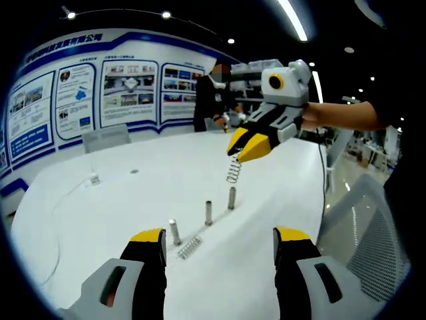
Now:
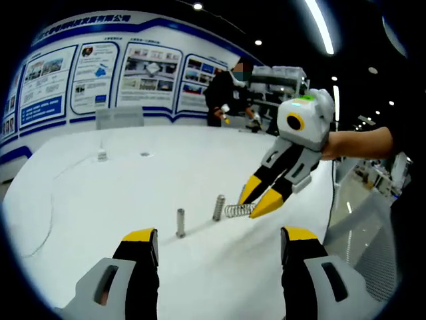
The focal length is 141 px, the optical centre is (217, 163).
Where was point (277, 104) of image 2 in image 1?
[259, 99]
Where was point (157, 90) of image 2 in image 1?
[138, 104]
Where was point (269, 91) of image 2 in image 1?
[250, 87]
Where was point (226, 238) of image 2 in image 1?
[221, 240]
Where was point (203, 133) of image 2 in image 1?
[189, 139]
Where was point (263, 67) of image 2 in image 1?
[239, 65]
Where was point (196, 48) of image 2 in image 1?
[171, 56]
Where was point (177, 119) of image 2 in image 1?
[162, 129]
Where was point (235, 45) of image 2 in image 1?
[209, 47]
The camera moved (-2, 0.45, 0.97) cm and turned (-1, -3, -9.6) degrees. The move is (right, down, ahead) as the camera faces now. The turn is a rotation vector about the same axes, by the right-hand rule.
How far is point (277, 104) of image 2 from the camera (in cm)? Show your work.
In image 1: (259, 99)
Lens distortion: too large to triangulate
Depth ≈ 205.4 cm
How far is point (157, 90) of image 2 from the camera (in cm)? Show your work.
In image 1: (138, 104)
Lens distortion: too large to triangulate
Depth ≈ 183.4 cm
